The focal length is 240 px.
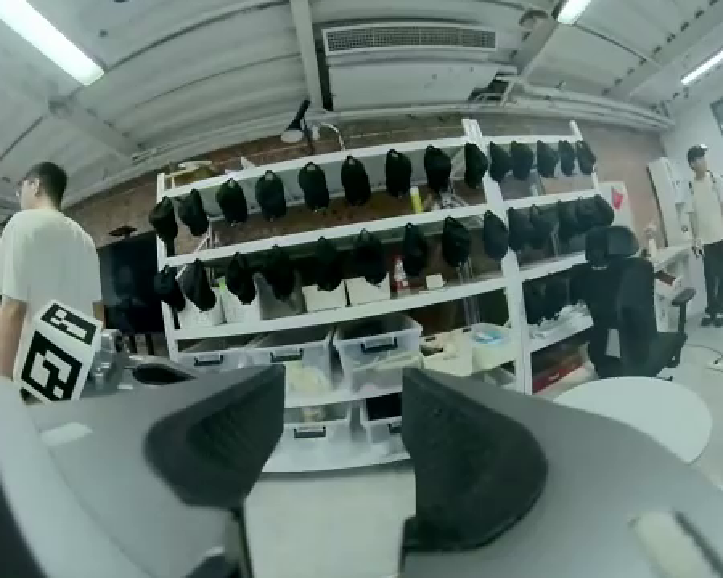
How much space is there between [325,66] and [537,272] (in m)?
2.064

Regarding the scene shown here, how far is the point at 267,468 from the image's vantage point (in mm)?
1232

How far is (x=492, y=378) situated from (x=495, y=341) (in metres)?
0.351

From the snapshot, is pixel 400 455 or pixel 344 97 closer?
pixel 400 455

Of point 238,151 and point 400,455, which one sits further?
point 238,151

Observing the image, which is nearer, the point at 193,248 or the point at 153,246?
the point at 153,246

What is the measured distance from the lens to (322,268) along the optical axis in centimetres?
113.5

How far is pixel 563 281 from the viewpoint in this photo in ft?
3.953

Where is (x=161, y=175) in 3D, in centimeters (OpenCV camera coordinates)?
(-125.2, -66.7, 111.1)

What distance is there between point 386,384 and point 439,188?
3.476 feet

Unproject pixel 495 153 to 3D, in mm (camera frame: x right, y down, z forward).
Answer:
(796, -758, 1167)

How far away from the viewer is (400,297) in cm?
127.6

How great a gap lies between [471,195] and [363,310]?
4.352 ft

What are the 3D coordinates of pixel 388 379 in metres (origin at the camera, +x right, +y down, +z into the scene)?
(0.133, 0.453, 1.190)

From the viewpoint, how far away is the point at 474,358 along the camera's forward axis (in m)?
1.154

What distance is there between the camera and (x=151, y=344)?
154.9 cm

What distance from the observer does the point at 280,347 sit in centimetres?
116.6

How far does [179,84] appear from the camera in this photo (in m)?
1.155

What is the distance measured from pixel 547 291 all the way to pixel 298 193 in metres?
1.692

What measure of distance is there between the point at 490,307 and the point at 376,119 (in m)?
1.838

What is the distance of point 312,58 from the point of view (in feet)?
3.798
